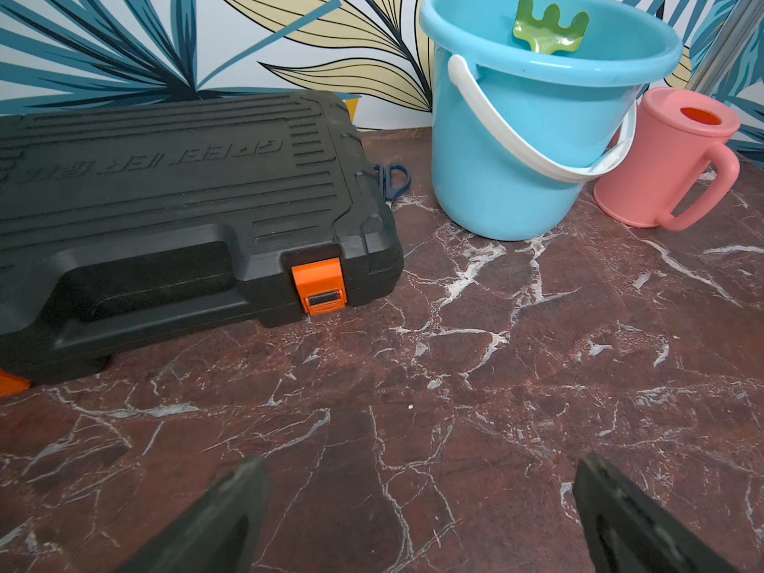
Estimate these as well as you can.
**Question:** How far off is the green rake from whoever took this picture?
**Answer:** The camera is 343 mm from the green rake.

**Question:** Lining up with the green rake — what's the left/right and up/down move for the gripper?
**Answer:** 140 mm to the right and 162 mm up, then it's aligned.

